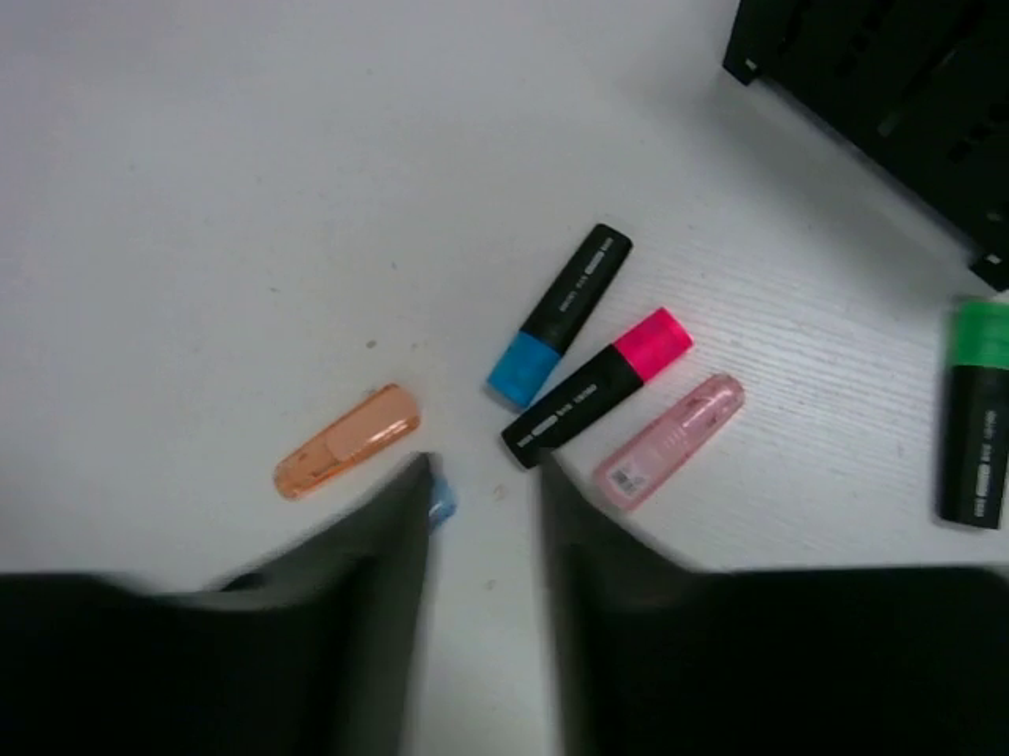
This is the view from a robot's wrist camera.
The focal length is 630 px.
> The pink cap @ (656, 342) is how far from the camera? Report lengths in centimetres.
Around 30.5 centimetres.
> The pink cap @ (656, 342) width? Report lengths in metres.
Around 0.031 metres.
